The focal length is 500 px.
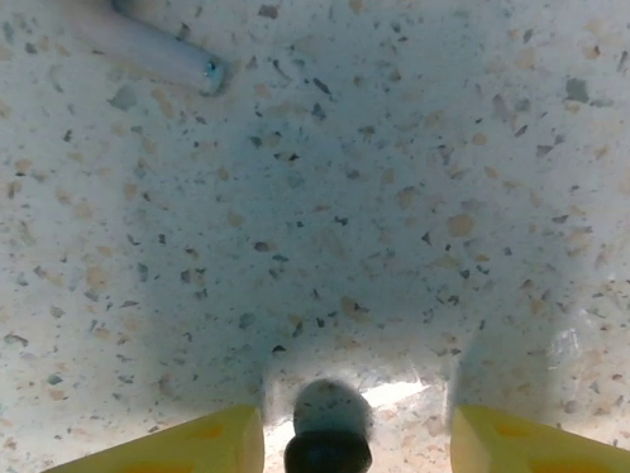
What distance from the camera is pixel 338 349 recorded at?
0.092 meters

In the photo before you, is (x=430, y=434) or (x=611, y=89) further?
(x=430, y=434)

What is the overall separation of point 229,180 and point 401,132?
0.097 ft

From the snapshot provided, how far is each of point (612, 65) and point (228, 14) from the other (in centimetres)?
5.9

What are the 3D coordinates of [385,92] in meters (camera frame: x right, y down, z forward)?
(0.011, -0.022, 0.077)

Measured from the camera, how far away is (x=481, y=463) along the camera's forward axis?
0.236 feet

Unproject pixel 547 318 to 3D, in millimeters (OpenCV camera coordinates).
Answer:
(41, 15, 85)

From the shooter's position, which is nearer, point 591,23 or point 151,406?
point 591,23

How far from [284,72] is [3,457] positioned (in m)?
0.101

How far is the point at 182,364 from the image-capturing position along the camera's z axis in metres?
0.097

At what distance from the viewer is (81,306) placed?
3.77 inches

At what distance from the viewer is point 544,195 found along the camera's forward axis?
0.079 metres

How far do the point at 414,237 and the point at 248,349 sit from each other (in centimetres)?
3.8

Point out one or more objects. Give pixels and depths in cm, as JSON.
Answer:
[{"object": "pale pink earbud", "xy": [109, 3], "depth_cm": 7.5}, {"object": "table", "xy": [550, 128], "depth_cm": 7.6}, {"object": "black earbud", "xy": [324, 471], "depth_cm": 8.9}]

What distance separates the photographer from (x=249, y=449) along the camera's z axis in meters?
0.083

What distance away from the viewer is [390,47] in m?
0.075

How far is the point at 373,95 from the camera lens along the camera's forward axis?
7.8 centimetres
